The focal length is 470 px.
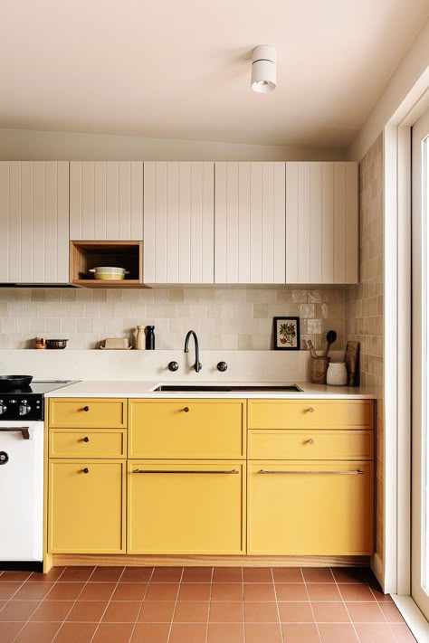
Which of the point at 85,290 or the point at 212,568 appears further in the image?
the point at 85,290

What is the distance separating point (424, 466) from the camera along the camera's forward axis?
2219 mm

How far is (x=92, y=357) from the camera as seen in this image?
312 centimetres

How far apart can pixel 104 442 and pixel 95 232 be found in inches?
48.4

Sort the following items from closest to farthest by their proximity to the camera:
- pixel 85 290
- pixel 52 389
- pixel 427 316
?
pixel 427 316 → pixel 52 389 → pixel 85 290

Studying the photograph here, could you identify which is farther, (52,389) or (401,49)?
(52,389)

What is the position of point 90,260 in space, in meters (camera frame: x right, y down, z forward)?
(-0.83, -0.41, 3.18)

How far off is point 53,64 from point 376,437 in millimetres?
2470

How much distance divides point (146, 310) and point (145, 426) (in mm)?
937

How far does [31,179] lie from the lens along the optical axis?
2869 millimetres

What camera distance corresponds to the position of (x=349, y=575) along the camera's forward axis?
2480 mm

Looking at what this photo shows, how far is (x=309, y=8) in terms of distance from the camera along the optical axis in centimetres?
181

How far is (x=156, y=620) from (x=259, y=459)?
0.88 metres

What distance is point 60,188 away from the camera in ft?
9.39

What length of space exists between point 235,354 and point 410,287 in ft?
3.99

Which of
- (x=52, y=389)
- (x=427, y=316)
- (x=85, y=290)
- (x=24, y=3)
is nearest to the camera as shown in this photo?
(x=24, y=3)

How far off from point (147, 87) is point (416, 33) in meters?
1.28

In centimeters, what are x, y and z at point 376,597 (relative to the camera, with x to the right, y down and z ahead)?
(78, 133, 229)

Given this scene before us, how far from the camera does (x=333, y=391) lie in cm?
266

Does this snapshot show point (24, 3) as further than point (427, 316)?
No

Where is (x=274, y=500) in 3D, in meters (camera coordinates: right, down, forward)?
(0.32, 0.95, 2.51)

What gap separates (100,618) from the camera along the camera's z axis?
210cm

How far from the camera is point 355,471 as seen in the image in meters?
2.51
